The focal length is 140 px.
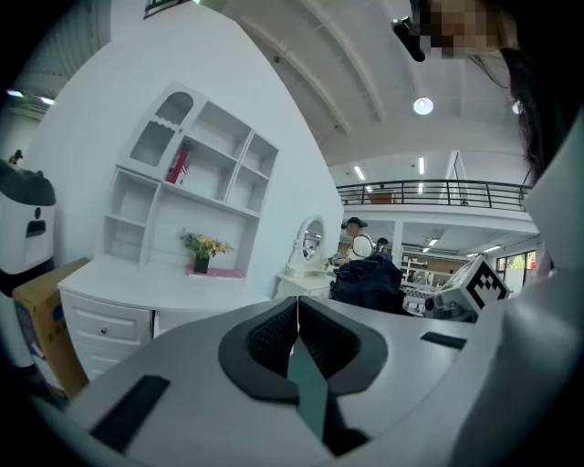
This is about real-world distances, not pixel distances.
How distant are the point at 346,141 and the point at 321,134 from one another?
3.028 feet

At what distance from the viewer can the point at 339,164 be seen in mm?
4447

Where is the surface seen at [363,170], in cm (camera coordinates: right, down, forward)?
(251.8, -220.1, 431.5)

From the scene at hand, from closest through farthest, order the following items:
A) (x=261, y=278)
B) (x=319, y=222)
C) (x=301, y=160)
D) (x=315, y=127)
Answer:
1. (x=261, y=278)
2. (x=301, y=160)
3. (x=319, y=222)
4. (x=315, y=127)

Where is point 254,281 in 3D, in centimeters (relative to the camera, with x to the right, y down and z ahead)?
(-36.4, 47.1, 124.8)

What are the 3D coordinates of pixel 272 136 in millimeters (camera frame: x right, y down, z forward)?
(-200, -965, 1213)

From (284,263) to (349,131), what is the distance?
5.013 meters

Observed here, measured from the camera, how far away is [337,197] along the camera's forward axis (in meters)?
2.283

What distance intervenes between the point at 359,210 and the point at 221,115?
4087 millimetres

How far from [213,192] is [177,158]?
351 millimetres

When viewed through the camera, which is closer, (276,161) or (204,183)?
(204,183)

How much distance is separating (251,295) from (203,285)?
280mm

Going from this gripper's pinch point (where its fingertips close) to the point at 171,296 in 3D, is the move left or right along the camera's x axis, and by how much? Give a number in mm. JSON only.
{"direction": "left", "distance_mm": 506}

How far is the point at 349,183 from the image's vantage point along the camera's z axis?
465.6 centimetres

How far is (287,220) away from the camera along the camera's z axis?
4.885 feet

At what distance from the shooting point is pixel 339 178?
4.755m

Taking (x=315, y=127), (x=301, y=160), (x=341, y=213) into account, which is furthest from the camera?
(x=315, y=127)

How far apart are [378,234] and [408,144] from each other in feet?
10.710

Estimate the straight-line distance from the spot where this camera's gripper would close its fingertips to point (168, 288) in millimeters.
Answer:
705

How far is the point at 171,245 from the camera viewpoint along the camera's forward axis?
740 mm

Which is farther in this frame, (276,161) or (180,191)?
(276,161)

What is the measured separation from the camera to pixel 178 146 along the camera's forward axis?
54.0 cm

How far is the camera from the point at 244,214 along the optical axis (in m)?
1.014

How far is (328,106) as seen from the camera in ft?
11.261

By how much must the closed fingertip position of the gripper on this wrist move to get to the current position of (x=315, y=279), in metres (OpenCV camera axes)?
(0.261, 0.504, 1.446)

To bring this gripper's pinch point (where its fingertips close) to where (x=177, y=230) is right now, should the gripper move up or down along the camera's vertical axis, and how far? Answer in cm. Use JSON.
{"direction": "up", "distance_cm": 6.6}
